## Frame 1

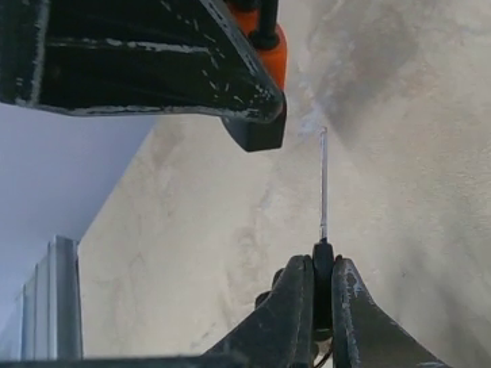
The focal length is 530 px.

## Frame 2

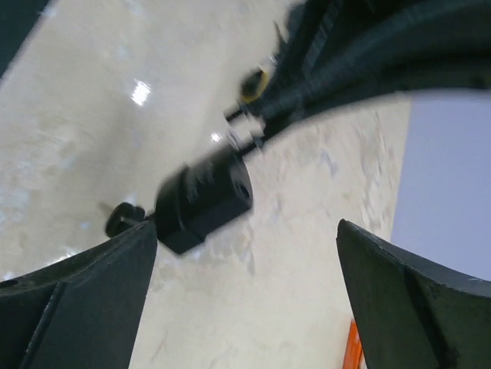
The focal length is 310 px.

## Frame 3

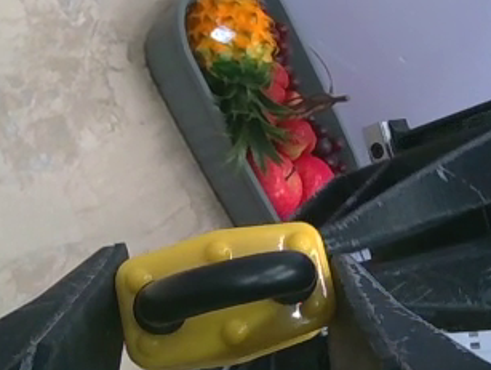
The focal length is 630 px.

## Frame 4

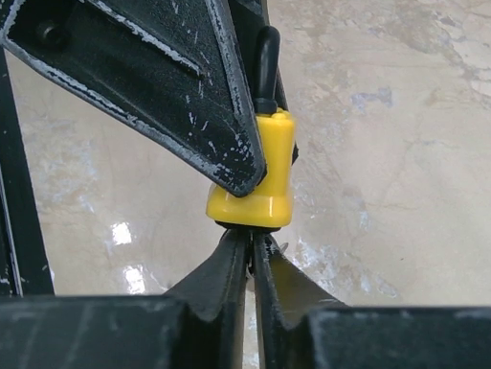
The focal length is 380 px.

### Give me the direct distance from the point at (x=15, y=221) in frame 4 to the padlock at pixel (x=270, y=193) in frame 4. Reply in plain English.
Best guess: 0.431 metres.

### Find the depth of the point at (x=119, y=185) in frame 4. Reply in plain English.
Somewhere near 0.454 metres.

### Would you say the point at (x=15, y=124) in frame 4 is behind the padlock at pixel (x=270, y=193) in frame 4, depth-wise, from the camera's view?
Yes.

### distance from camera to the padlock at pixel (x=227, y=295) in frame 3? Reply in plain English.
The padlock at pixel (x=227, y=295) in frame 3 sits about 0.116 metres away.

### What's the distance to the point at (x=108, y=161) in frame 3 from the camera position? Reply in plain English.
Somewhere near 0.536 metres.

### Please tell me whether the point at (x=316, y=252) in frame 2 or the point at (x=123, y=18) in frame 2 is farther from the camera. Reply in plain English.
The point at (x=316, y=252) in frame 2.

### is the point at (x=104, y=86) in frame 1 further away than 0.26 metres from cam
No.

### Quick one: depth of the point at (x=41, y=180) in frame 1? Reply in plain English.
About 0.478 metres from the camera.

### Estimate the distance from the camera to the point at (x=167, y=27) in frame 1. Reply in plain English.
Maybe 0.159 metres.

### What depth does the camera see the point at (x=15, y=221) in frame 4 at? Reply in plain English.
It's 0.443 metres away.

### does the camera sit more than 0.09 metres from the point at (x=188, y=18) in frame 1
Yes.

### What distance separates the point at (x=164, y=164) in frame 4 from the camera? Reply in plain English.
Approximately 0.462 metres.

